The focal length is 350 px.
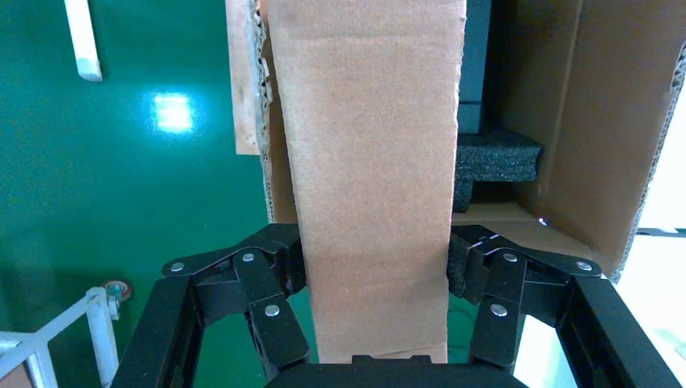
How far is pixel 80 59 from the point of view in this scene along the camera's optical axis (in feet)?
3.436

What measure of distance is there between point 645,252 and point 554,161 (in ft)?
0.897

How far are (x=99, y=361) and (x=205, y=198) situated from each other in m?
0.703

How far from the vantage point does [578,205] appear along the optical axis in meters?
0.350

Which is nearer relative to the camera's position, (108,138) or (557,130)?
(557,130)

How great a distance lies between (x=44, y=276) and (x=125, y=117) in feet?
2.663

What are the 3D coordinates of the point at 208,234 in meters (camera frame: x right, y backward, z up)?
(-0.473, -1.224, -0.125)

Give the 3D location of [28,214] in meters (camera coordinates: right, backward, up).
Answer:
(-1.159, -1.281, -0.060)

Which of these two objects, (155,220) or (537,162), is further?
(155,220)

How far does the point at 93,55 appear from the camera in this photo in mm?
1044

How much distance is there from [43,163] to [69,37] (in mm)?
454

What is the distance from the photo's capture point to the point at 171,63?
1.026 metres

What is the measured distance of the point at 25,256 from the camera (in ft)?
4.468

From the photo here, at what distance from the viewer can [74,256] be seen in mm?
1334

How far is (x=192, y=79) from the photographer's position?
103.7 cm

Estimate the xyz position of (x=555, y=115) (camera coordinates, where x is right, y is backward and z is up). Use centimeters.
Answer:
(23.6, -39.0, 9.2)

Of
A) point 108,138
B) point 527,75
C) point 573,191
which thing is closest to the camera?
point 573,191

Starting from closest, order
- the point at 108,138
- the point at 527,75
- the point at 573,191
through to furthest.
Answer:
the point at 573,191
the point at 527,75
the point at 108,138

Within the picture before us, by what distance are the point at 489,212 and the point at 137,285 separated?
1.375 metres

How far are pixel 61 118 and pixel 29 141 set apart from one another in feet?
0.545

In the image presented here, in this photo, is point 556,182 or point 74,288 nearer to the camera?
point 556,182

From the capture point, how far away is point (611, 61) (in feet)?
0.989

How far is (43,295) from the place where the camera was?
56.23 inches
